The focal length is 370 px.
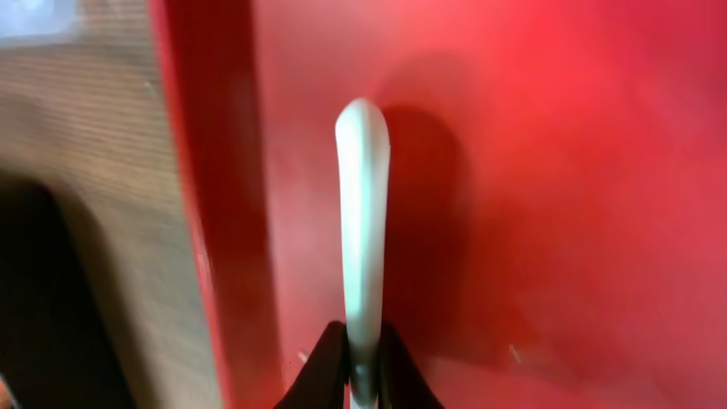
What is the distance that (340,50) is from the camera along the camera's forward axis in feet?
0.251

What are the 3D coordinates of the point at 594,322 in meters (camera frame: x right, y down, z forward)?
(0.048, 0.024, 0.074)

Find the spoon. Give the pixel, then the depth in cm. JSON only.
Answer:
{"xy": [361, 228], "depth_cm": 7.1}

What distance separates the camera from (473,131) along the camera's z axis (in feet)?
0.233

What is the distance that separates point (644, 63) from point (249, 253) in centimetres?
9.2

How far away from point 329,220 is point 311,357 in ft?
0.104

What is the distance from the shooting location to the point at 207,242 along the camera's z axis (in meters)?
0.090

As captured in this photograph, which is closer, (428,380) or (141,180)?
(428,380)

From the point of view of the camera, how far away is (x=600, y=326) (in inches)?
2.91

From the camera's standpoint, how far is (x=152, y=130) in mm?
115

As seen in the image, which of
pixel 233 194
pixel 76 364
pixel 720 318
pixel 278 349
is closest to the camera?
pixel 720 318

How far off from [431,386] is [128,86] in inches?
4.88

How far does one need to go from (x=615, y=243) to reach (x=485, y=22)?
0.046 meters

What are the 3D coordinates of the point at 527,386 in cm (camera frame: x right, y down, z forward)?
(4.0, 4.4, 8.7)

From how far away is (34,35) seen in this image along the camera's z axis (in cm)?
12.2

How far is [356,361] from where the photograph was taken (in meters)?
0.080

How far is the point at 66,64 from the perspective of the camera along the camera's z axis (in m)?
0.121
